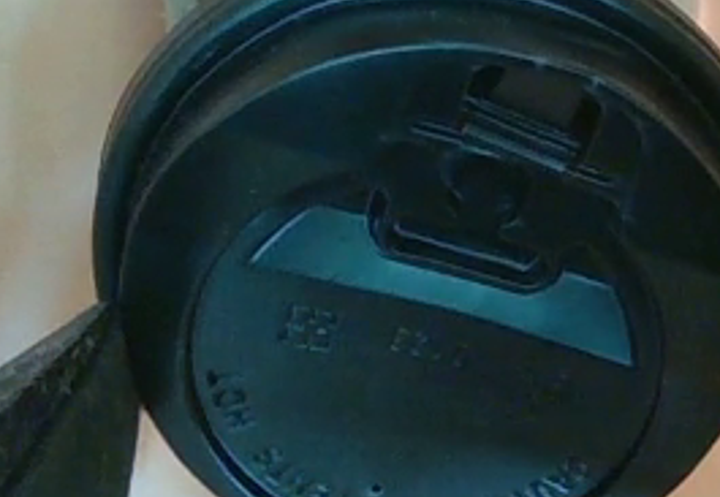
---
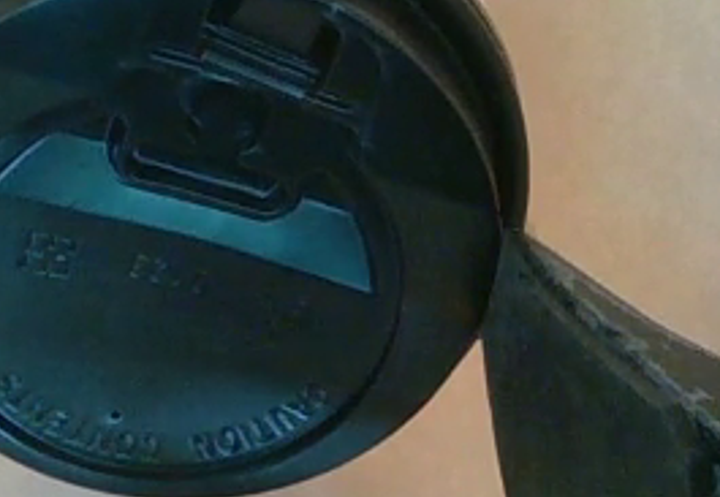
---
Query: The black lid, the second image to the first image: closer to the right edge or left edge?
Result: right edge
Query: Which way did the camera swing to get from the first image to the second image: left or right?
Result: right
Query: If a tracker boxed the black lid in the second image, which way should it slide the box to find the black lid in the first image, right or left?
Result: right
